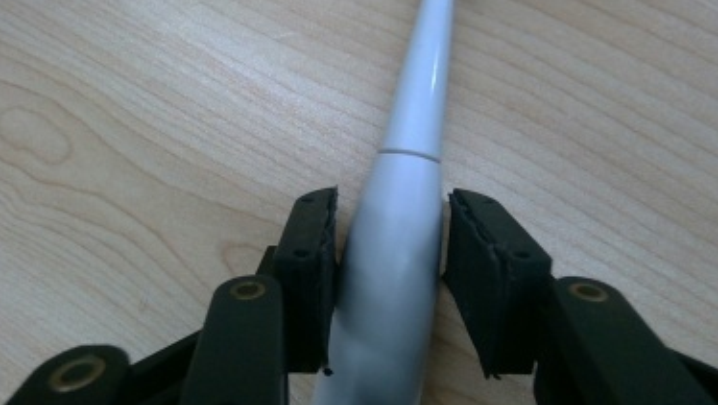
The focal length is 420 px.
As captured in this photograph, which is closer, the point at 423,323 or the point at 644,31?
the point at 423,323

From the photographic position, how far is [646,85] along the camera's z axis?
4.57 inches

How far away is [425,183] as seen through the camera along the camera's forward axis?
8.7cm

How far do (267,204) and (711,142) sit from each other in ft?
0.41

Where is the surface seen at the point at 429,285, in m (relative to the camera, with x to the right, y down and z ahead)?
(0.015, 0.017, 0.087)

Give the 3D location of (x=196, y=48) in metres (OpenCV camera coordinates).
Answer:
(-0.048, -0.045, 0.121)

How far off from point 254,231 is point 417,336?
5.5 centimetres

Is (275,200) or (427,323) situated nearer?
(427,323)

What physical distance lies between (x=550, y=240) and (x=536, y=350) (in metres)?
0.05

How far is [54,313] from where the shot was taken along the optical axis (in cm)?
11.6

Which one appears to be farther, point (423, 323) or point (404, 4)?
point (404, 4)

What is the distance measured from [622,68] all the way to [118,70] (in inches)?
5.74

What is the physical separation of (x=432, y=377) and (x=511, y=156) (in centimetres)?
6.4

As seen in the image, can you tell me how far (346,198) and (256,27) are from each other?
0.187 feet

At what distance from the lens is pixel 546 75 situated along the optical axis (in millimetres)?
117

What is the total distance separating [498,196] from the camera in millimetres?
115

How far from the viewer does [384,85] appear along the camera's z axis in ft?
0.39

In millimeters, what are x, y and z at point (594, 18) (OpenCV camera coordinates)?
(68, -53, 118)

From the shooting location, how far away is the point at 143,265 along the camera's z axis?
116 millimetres

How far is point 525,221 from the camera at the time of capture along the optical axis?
0.374 ft

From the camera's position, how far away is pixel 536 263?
0.223 ft
